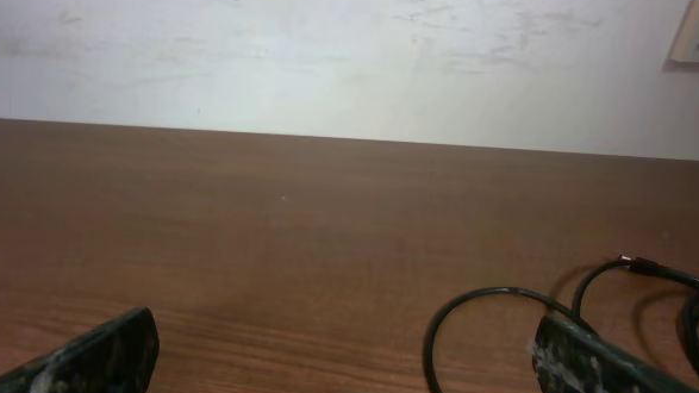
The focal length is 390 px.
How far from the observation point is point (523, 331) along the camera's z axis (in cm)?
30.5

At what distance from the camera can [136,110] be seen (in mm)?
664

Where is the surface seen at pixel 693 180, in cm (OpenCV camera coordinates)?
(47.7, -2.2, 53.2)

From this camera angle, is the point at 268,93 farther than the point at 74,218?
Yes

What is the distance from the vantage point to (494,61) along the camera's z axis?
1.806 ft

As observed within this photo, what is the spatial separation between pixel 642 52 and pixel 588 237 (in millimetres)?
298

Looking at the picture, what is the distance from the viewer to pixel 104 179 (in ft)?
1.68

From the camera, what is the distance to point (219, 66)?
60.6 centimetres

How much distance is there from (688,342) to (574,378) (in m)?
0.31

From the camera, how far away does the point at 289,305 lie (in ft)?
1.07

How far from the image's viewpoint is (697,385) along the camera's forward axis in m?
0.27

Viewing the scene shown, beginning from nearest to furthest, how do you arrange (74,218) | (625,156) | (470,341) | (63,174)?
1. (470,341)
2. (74,218)
3. (63,174)
4. (625,156)

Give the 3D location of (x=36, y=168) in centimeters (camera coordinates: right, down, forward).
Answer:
(-44.2, -3.9, 53.8)

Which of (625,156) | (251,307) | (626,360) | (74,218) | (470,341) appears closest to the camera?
(626,360)

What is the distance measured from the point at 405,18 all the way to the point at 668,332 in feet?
1.51

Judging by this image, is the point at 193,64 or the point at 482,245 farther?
the point at 193,64

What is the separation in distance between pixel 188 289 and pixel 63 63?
544mm

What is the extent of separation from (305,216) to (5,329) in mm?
274

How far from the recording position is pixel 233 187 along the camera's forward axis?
498 millimetres

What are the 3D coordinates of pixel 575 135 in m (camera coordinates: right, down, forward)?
(0.347, -0.094, 0.590)

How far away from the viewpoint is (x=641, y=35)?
1.677 feet

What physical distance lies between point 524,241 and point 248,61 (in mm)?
468

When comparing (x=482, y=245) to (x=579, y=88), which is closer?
(x=482, y=245)
